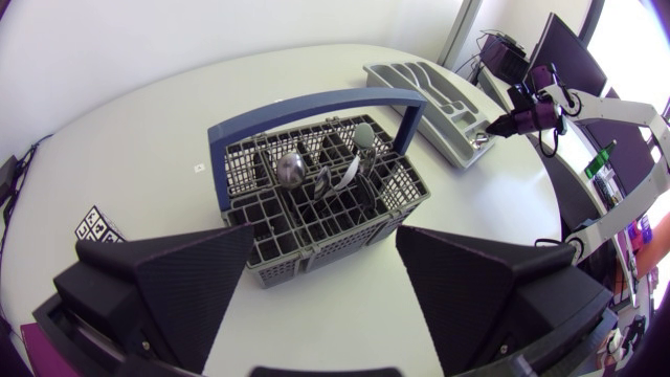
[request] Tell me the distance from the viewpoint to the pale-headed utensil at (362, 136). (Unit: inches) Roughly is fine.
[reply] approx. 11 inches
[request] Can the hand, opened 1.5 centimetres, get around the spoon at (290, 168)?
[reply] no
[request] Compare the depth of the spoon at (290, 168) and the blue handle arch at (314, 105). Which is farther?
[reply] the spoon
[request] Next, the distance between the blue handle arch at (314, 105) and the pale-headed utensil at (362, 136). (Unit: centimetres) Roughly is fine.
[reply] approx. 12 centimetres
